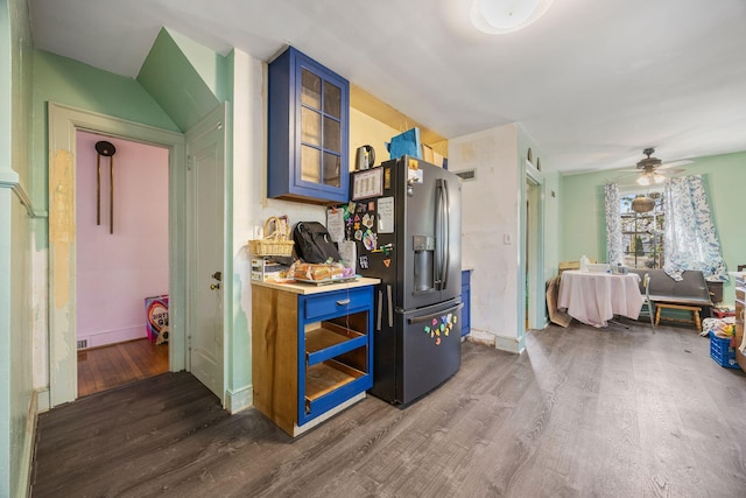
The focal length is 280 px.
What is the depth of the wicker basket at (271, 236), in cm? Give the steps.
Opposite edges: (247, 242), (294, 242)
Physical size ≈ 30.9 cm
Apparent size = 294 − 247 = 47 px
Distance from the camera = focal length × physical size / apparent size = 280 × 30.9 / 47 = 184.1 cm
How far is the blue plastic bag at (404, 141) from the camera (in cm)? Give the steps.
Opposite edges: (386, 143), (421, 143)
Physical size ≈ 31.4 cm
Apparent size = 421 − 386 = 35 px
Distance from the camera = focal length × physical size / apparent size = 280 × 31.4 / 35 = 251.2 cm
